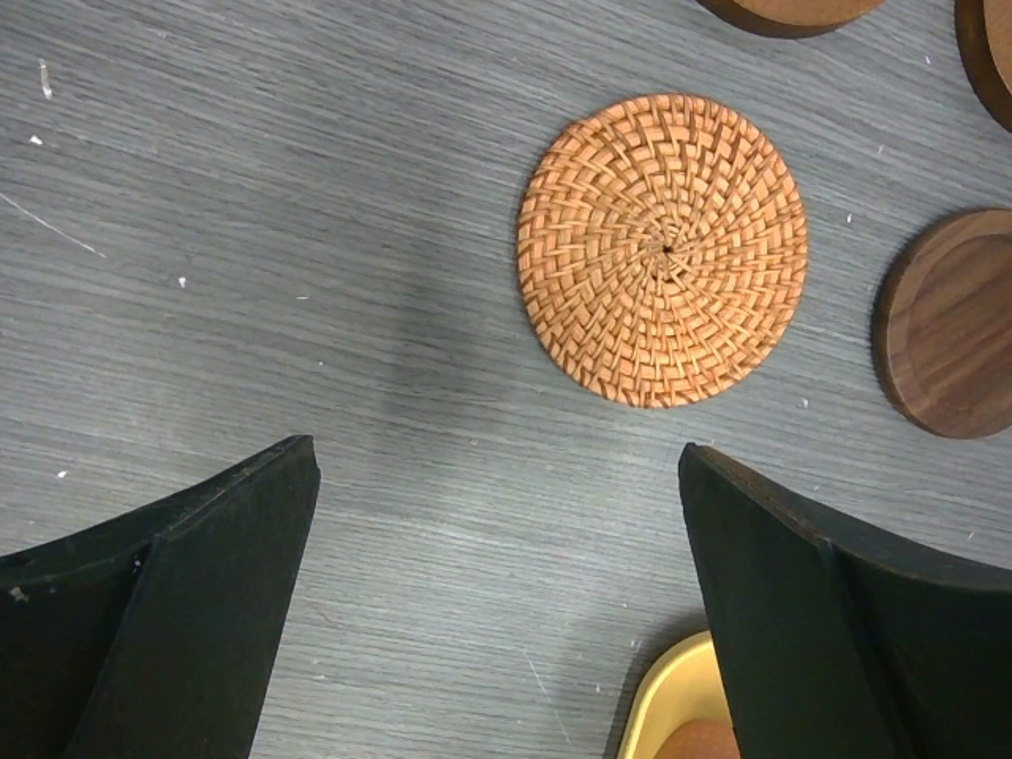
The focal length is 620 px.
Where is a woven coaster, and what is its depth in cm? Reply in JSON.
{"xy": [661, 236], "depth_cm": 21.2}
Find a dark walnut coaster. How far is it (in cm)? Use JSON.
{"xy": [943, 315], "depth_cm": 23.5}
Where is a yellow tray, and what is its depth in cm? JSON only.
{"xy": [680, 691], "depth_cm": 23.7}
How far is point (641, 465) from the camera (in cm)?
22.9
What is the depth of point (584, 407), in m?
0.222
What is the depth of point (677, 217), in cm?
21.2
